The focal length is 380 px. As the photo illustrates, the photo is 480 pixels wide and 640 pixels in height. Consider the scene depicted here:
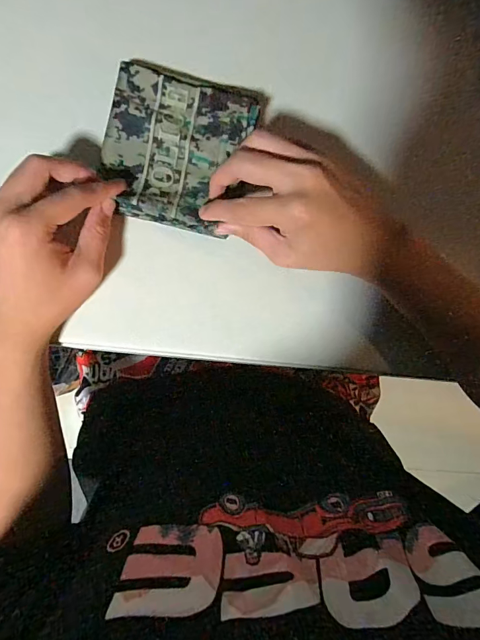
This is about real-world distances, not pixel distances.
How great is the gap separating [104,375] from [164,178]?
0.951ft

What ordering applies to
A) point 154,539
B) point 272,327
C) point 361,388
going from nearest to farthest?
point 154,539 < point 272,327 < point 361,388

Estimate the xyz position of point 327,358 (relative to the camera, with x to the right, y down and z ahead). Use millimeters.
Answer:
(82, 36, 356)

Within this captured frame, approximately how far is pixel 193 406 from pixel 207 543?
9.97 inches

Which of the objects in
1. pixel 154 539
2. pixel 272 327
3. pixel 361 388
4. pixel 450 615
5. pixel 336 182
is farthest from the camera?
pixel 361 388

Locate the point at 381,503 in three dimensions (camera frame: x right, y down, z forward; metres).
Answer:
(0.105, 0.136, 0.281)

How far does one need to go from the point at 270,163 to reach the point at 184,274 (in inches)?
4.99

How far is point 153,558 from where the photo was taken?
238 mm

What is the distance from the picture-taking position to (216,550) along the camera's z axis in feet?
0.795

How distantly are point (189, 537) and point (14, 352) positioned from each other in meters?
0.185

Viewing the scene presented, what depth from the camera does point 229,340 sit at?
35.6cm

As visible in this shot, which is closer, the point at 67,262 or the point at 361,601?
the point at 361,601

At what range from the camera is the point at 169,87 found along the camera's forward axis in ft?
1.013

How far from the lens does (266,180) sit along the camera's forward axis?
0.903 feet

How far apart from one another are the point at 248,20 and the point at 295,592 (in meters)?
0.515

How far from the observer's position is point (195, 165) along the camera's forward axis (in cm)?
32.5

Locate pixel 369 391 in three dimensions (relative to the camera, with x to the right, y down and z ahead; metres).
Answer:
(0.192, 0.107, 0.566)

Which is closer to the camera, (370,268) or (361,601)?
(361,601)

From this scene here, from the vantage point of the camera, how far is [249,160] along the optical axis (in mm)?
277

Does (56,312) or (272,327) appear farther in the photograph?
(272,327)

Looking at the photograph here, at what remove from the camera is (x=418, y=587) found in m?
0.217

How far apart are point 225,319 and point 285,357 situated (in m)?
0.067

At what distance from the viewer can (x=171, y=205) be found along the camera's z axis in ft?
1.027
